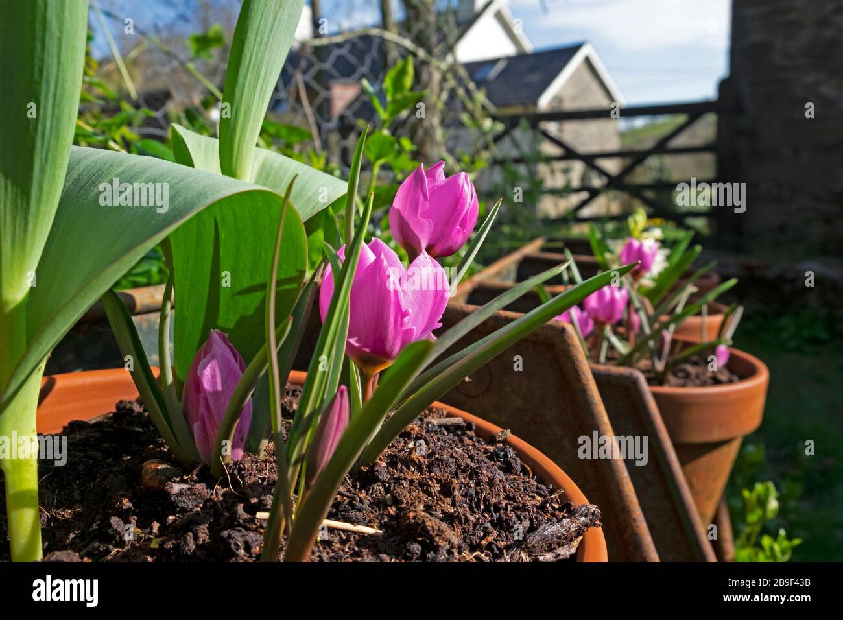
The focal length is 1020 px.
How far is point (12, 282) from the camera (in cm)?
30.0
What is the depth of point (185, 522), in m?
0.323
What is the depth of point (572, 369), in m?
0.442
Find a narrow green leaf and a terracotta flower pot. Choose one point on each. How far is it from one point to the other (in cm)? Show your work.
Narrow green leaf: at (275, 408), depth ≈ 29.3 cm
Terracotta flower pot: at (118, 386), depth ≈ 41.5 cm
Gap across the image ≈ 8.2 cm
Depth gap = 41.5 − 29.3 = 12.2 cm
Total distance = √(gap across the image² + depth gap²) = √(8.2² + 12.2²) = 14.7 cm
